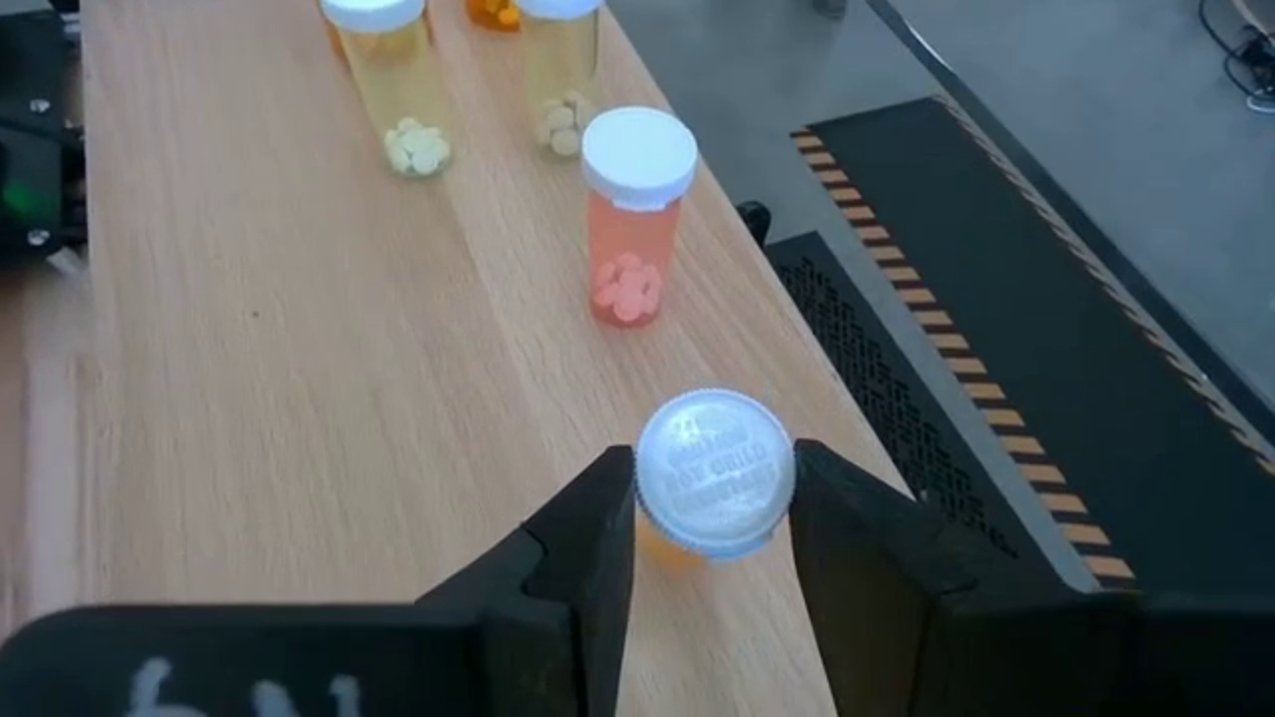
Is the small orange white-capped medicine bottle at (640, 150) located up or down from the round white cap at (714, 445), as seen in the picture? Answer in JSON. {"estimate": "up"}
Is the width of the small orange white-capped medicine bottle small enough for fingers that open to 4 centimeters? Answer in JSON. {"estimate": true}
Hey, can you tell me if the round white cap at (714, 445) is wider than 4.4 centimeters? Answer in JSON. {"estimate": false}
